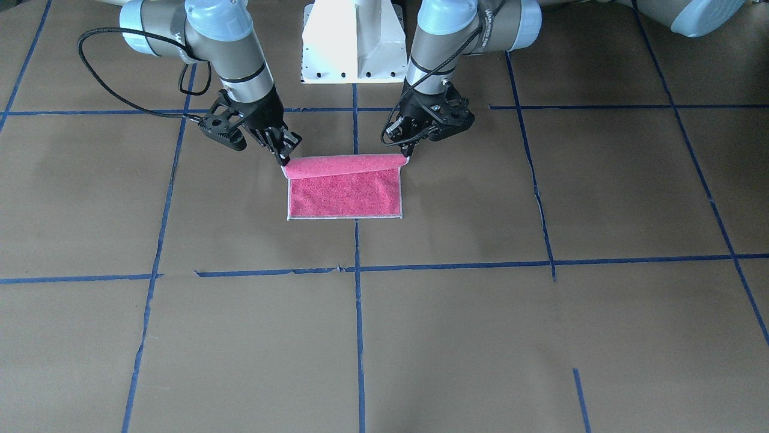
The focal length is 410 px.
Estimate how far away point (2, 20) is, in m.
1.058
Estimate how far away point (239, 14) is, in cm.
54.8
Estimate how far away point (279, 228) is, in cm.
86.1
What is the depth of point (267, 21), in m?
1.102
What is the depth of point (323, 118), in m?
0.978
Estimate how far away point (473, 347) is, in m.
0.780
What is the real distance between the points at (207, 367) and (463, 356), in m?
0.468
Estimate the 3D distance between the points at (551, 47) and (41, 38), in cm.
130.2
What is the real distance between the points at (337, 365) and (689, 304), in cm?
71.0
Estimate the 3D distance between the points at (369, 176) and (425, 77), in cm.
31.0
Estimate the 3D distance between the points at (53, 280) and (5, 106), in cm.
47.5
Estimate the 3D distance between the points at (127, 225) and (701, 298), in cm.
118.0
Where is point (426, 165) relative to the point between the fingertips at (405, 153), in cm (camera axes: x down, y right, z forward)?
1.3, 5.2, 9.0
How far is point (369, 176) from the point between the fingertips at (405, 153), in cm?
10.7
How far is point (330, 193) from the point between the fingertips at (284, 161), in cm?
12.2
